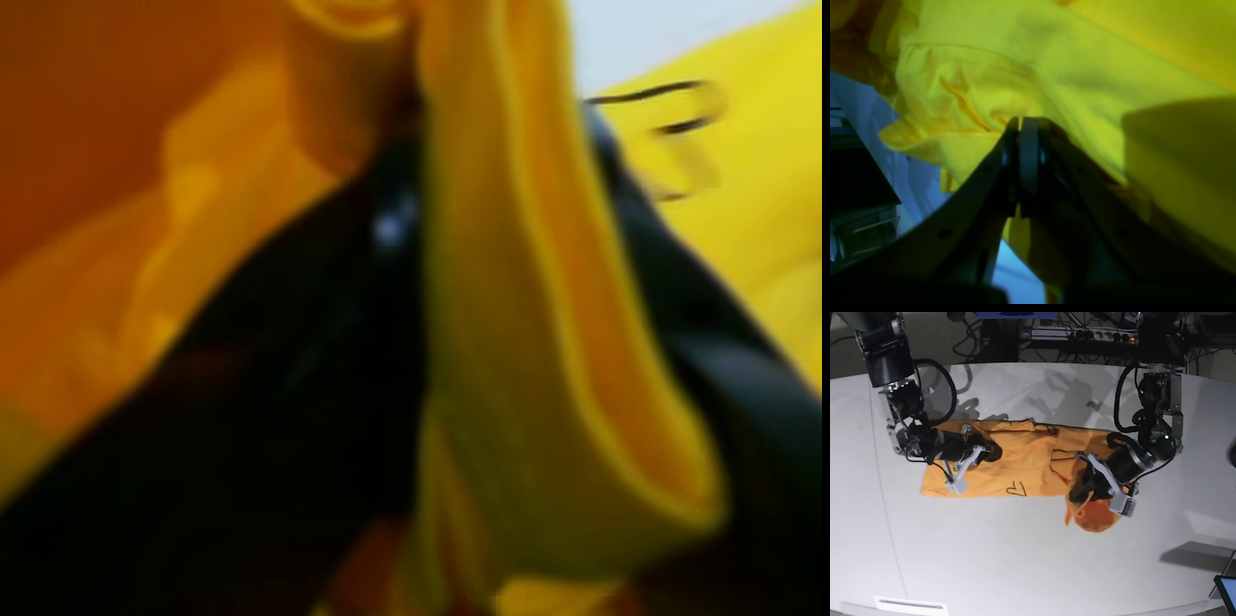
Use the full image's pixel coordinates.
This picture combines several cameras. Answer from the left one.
Question: Give the 3D distance separating the surface at (756, 210) and the surface at (742, 32). Answer in centimetres.
Answer: 5.9cm

Question: What's the depth to the surface at (705, 148) in centimetres?
Answer: 26.4cm

Question: Camera-to-surface at (813, 338) range in centimetres?
Answer: 25.7cm

Question: Estimate the distance from the camera to the surface at (821, 314). Answer in centimetres.
Answer: 25.8cm

Question: What depth would a depth sensor at the camera report for the surface at (687, 24) in centimetres?
Answer: 27.7cm

Question: Say the depth of the surface at (742, 32). Answer in centimetres.
Answer: 27.9cm

Question: Depth to the surface at (695, 197), please. Answer in centimetres.
Answer: 25.8cm

